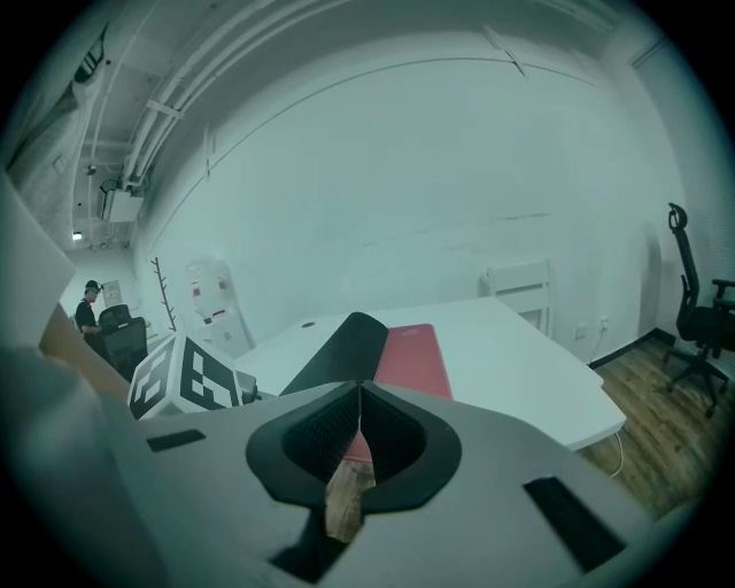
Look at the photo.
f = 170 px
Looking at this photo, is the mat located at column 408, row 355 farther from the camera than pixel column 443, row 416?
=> Yes.
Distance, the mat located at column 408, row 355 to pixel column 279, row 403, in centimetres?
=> Around 33.1 centimetres.
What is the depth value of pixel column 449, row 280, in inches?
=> Around 30.9 inches.
